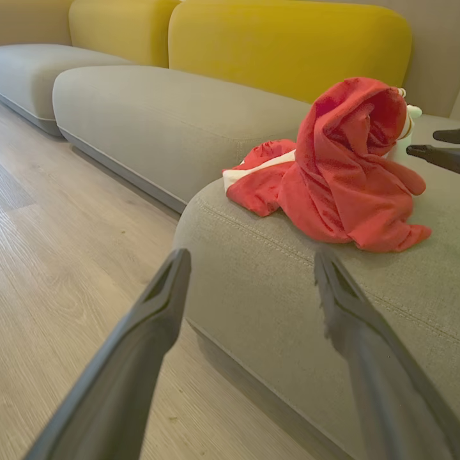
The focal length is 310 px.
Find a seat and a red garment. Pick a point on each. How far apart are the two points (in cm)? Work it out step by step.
Seat: at (22, 68), depth: about 150.0 cm
Red garment: at (340, 189), depth: about 34.1 cm
Offset across the image: about 144.8 cm
Depth offset = 150.0 - 34.1 = 115.9 cm
Distance = sqrt(offset across the image^2 + depth offset^2) = sqrt(144.8^2 + 115.9^2) = 185.5 cm
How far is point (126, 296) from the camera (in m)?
0.739
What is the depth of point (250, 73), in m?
1.330
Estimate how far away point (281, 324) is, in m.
0.397
